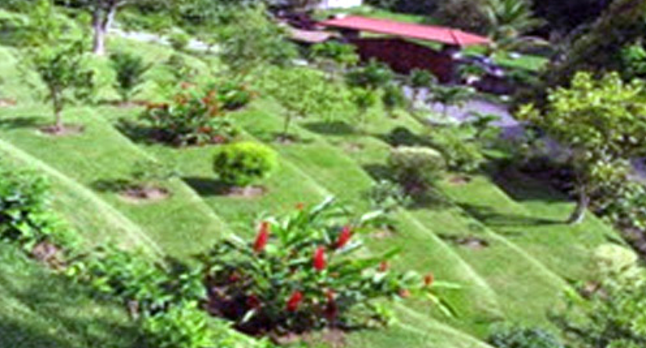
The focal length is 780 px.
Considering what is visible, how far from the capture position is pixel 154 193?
1390 centimetres

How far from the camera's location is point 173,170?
46.6ft

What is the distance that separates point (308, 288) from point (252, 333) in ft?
2.71

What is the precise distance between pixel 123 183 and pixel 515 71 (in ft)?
112

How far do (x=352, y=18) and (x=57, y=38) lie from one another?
23394mm

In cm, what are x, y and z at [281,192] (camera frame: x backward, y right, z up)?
(-1551, -81, -36)

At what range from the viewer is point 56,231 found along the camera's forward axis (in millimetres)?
9298

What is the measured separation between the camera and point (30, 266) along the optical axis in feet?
27.2

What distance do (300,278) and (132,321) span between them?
2110 millimetres

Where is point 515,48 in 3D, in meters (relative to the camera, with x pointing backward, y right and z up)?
(-50.96, 12.55, 8.17)

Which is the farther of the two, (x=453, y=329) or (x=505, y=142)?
(x=505, y=142)

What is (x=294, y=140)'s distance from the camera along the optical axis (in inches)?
807

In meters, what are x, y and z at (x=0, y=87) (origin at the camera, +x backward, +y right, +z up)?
(-19.66, -8.11, 2.16)

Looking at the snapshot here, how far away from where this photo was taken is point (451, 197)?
1941cm

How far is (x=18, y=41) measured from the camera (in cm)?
2613

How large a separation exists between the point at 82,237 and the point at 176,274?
1.34 metres

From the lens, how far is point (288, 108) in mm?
19760

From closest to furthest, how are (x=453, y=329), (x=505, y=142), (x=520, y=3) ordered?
(x=453, y=329), (x=505, y=142), (x=520, y=3)

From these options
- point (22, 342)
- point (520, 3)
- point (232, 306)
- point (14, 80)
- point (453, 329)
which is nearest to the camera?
point (22, 342)

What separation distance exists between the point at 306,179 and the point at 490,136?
28.2ft

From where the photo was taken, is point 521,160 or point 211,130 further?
point 521,160

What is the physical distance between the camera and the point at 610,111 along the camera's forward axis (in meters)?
17.1

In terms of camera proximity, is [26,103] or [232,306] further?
[26,103]
